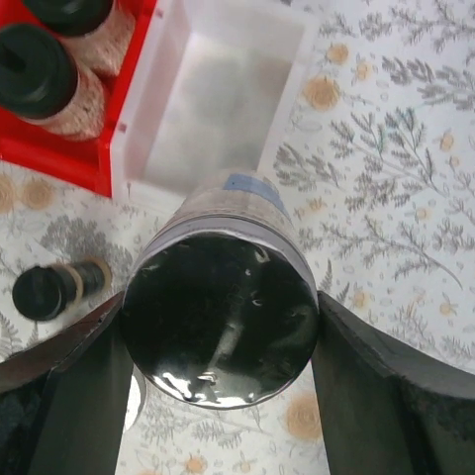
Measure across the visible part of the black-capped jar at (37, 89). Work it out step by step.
Physical span ≈ 5.8 cm
Edge pixels: (19, 117), (65, 48)
Apparent span = √((65 - 19)² + (117 - 48)²) = 83 px
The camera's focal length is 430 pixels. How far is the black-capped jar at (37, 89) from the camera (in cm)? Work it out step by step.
Distance from the camera = focal length · physical span / apparent span = 430 · 5.8 / 83 = 30.0 cm
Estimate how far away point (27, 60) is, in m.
0.29
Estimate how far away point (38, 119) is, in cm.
30.9
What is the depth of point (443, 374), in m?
0.07
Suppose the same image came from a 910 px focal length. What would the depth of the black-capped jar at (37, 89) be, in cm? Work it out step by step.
Distance from the camera = focal length · physical span / apparent span = 910 · 5.8 / 83 = 63.6 cm
